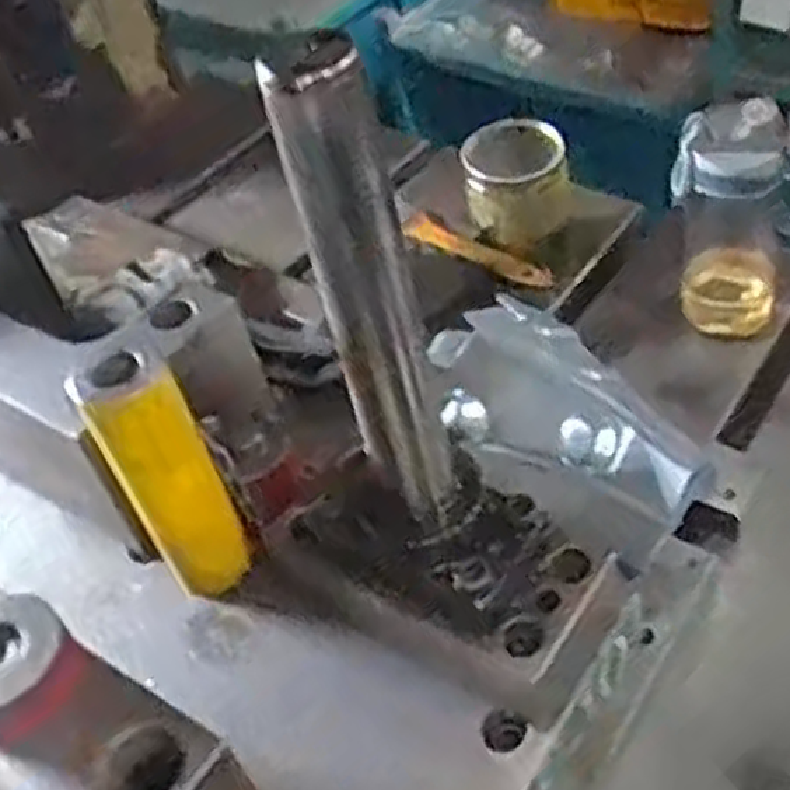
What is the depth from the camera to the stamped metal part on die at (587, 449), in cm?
63.7
